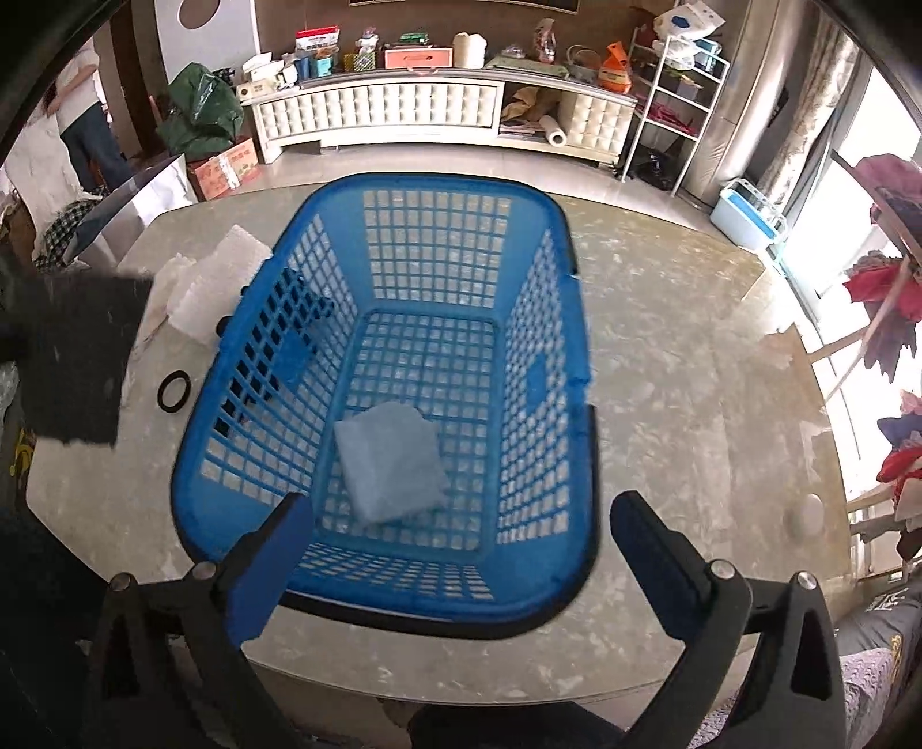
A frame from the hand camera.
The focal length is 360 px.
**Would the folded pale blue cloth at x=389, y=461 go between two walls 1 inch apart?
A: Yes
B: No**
B

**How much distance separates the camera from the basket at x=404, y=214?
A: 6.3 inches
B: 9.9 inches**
B

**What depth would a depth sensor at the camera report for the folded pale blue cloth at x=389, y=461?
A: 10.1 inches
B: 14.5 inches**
A

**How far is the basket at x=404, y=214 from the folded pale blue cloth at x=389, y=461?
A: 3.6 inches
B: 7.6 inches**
B

